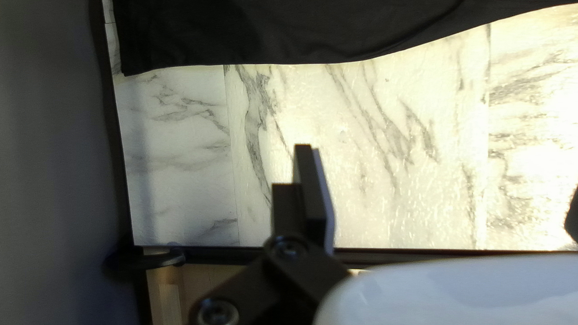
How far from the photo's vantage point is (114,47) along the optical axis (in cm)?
58.1

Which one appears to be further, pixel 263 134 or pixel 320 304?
pixel 263 134

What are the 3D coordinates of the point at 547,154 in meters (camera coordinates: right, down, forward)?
(0.288, -0.009, 0.529)

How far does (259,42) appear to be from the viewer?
54.9 cm

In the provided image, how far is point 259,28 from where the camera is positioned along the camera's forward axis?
0.546m

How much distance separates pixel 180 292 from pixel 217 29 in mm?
374

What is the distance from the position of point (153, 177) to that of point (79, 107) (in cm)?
13.1

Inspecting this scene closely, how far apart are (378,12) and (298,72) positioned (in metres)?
0.113

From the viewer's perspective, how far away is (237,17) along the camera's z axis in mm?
548

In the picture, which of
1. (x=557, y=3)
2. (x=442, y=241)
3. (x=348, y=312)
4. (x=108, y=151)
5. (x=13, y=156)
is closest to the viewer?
(x=348, y=312)

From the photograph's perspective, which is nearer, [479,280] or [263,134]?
[479,280]

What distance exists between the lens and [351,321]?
0.230 ft

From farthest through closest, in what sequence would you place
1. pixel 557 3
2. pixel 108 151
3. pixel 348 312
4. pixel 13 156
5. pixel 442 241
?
pixel 108 151 > pixel 442 241 > pixel 557 3 > pixel 13 156 > pixel 348 312

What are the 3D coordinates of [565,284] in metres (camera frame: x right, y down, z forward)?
(0.044, 0.020, 0.076)

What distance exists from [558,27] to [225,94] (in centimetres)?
37.6

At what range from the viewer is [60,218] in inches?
20.71

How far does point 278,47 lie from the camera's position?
548 millimetres

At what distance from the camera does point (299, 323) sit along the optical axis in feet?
0.349

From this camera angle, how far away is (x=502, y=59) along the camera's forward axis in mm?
516

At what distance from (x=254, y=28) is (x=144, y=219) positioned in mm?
302

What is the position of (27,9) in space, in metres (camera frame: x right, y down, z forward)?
(-0.288, -0.169, 0.480)

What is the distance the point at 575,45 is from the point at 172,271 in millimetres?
567

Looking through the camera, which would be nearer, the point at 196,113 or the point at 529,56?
the point at 529,56
